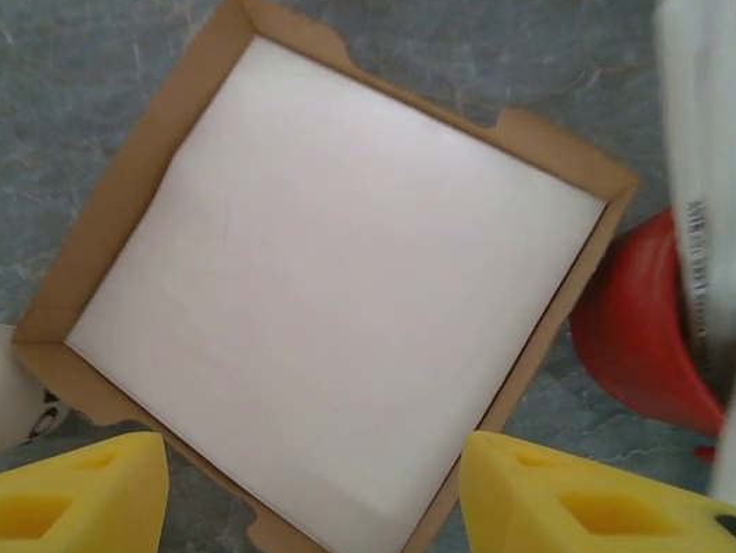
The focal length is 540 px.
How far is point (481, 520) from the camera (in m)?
0.08
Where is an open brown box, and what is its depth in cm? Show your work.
Position in the image: (333, 285)
Edge pixels: (115, 159), (515, 406)
Size in pixels = √((515 - 115)² + (406 - 159)²) = 470 px
Real size ≈ 21.9 cm
Depth = focal length × real size / size in pixels = 540 × 21.9 / 470 = 25.2 cm
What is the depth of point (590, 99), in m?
0.28
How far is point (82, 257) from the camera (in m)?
0.28
